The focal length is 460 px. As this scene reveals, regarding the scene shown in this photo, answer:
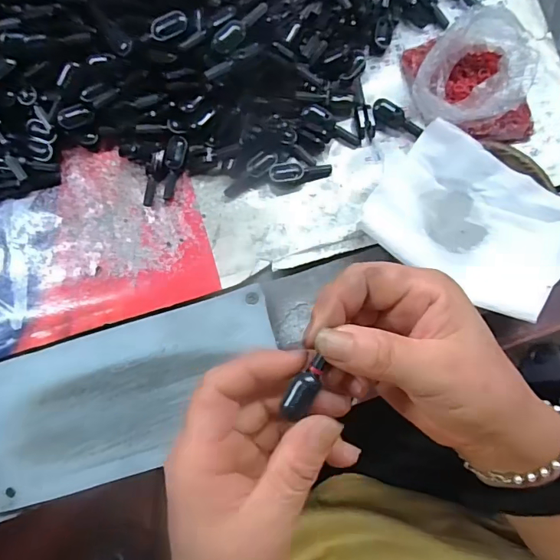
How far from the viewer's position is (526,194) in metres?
0.296

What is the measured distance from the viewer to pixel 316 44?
1.036 feet

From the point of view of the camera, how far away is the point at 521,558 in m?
0.314

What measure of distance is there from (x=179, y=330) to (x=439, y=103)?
0.220 meters

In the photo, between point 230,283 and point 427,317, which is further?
point 230,283

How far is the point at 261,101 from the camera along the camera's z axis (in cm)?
31.7

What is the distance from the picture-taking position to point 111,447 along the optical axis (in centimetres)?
29.3

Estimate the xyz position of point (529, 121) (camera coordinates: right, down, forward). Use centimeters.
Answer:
(17.1, -10.8, 31.4)

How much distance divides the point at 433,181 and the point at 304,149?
0.091 m

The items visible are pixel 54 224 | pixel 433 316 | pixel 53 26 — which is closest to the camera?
pixel 433 316

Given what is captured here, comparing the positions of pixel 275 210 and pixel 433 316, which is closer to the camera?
pixel 433 316

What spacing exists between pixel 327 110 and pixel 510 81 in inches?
4.73

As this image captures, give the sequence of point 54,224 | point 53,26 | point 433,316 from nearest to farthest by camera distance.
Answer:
point 433,316
point 53,26
point 54,224

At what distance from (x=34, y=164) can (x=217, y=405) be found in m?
0.229

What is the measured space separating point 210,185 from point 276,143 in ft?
0.177

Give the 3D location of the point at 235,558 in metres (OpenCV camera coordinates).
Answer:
(-0.018, 0.117, 0.191)

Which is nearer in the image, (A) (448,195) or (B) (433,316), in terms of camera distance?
(B) (433,316)

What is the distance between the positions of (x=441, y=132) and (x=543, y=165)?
0.078 metres

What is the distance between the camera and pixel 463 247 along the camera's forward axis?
0.992 feet

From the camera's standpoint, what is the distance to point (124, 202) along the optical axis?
1.059 feet

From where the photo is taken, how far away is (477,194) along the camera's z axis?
30.7cm

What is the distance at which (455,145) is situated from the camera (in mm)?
300

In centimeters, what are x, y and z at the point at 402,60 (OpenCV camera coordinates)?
(8.7, -15.5, 32.9)
